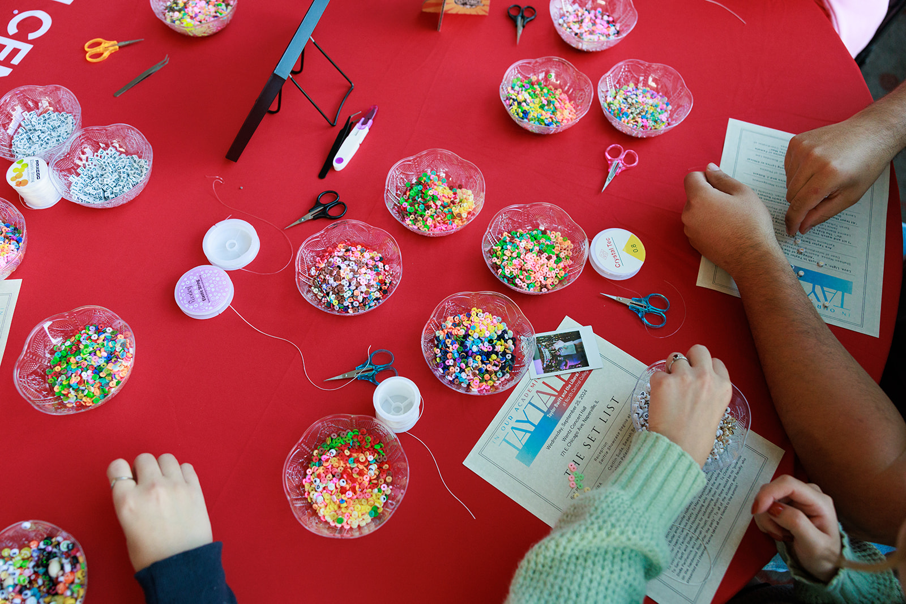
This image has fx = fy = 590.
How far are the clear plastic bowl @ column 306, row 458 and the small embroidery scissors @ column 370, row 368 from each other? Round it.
12 cm.

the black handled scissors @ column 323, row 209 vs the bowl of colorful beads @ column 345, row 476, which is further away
The black handled scissors.

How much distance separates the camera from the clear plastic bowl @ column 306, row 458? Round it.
63 cm.

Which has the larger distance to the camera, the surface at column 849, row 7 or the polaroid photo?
The surface at column 849, row 7.

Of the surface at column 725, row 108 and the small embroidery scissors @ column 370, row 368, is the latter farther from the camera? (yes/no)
No.

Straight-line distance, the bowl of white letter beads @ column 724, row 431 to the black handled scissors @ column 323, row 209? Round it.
53 cm.

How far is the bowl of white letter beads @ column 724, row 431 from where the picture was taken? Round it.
65 cm.

